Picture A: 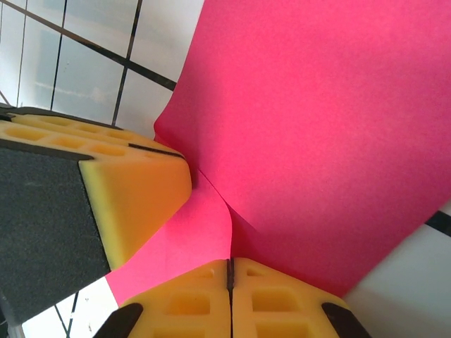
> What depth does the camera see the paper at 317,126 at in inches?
~3.0 inches
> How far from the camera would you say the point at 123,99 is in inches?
~5.7 inches
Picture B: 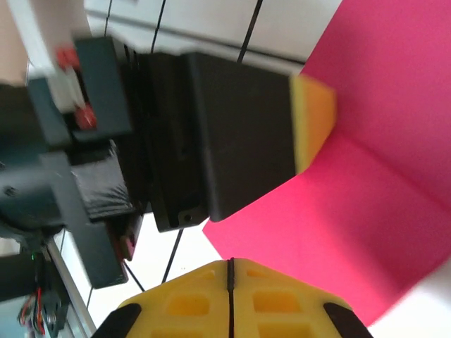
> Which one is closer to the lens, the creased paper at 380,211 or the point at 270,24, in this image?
The creased paper at 380,211
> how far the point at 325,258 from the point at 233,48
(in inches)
~5.1 inches
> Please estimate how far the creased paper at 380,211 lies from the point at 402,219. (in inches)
~0.3 inches
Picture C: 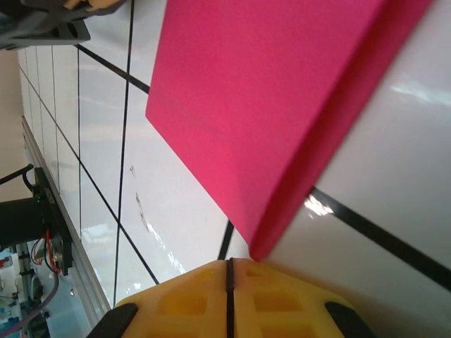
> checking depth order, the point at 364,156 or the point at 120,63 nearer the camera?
The point at 364,156
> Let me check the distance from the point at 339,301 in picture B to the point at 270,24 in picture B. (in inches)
~5.5 inches
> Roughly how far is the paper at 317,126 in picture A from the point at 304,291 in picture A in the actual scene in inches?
~1.7 inches
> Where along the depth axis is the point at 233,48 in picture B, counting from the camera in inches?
~6.6 inches
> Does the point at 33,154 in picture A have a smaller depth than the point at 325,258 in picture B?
Yes
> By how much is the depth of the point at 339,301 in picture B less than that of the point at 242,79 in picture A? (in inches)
1.2 inches
